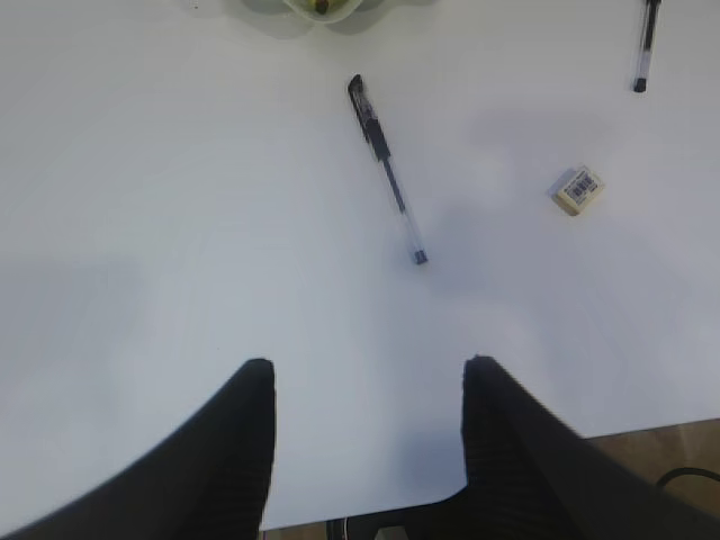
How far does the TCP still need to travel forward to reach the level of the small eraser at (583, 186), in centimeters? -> Around 30.1 centimeters forward.
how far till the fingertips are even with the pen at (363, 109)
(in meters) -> The pen at (363, 109) is 0.325 meters ahead.
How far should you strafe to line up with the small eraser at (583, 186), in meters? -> 0.160 meters right.
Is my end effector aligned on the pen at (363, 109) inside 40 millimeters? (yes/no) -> yes
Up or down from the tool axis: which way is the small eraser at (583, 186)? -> It's down in the gripper's frame.
